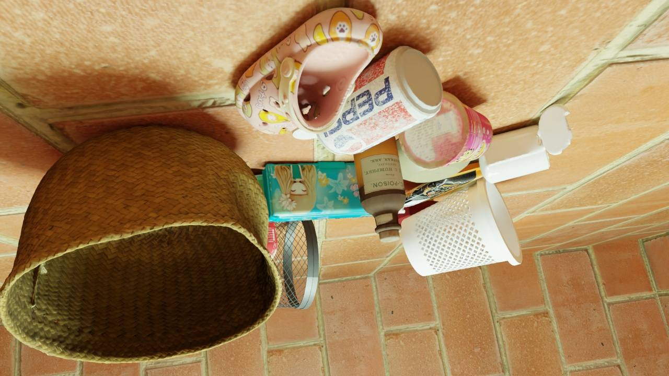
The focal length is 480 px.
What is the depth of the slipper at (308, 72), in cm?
47.4
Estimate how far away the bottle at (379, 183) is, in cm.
71.0
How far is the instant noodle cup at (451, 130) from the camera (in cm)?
63.1
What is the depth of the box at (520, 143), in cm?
73.6
